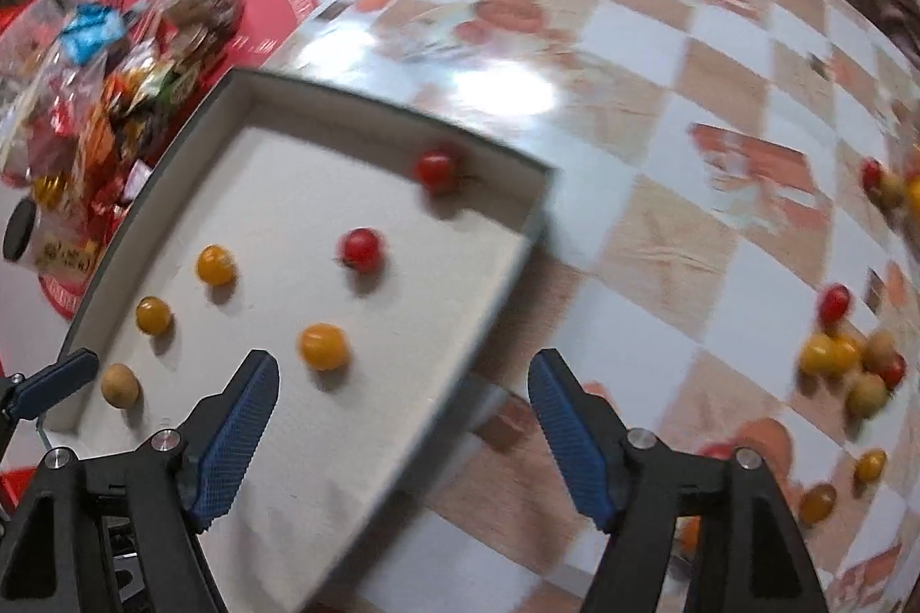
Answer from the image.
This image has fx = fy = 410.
[request] For a two-finger grasp, how wide is the red tomato at 362,247, in cm?
[reply] 2.0
